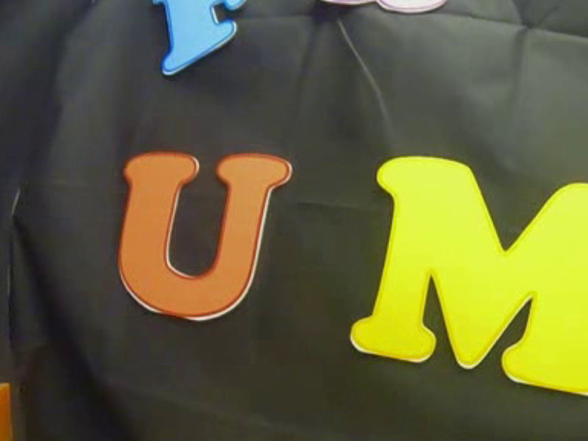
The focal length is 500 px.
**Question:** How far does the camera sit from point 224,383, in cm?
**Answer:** 72.1 cm

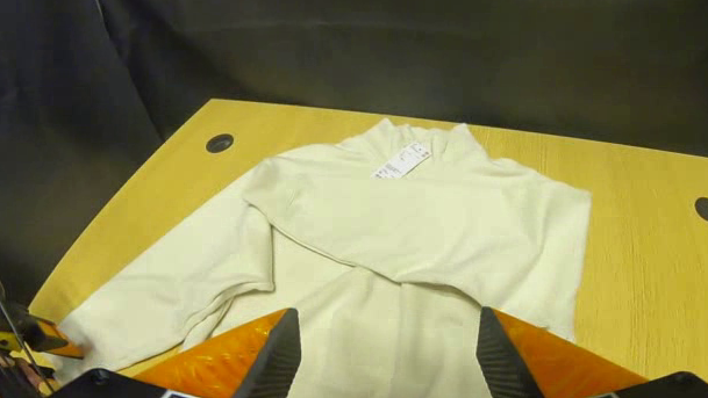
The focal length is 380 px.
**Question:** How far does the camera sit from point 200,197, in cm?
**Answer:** 58.4 cm

